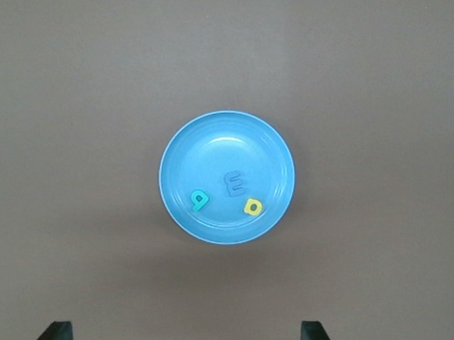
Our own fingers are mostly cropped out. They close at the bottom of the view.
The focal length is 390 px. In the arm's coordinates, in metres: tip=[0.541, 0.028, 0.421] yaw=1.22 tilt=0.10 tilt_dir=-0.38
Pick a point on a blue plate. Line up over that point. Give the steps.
Blue plate: pixel (226, 173)
Spot straight below the gripper: (206, 174)
Gap right in the image ≈ 0.030 m
Gap up in the image ≈ 0.000 m
Image right, in the arm's axes = (cos(yaw), sin(yaw)) = (cos(1.22), sin(1.22)) = (0.344, 0.939)
Image up, in the arm's axes = (-sin(yaw), cos(yaw)) = (-0.939, 0.344)
Move = gap right × image right + gap up × image up = 0.030 × (0.344, 0.939) + 0.000 × (-0.939, 0.344) = (0.010, 0.028) m
New position = tip + move = (0.541, 0.028) + (0.010, 0.028) = (0.551, 0.056) m
Distance to move = √(0.010² + 0.028²) = 0.030 m
Lined up already (within 0.02 m)? 0.030 ≥ 0.02, so no
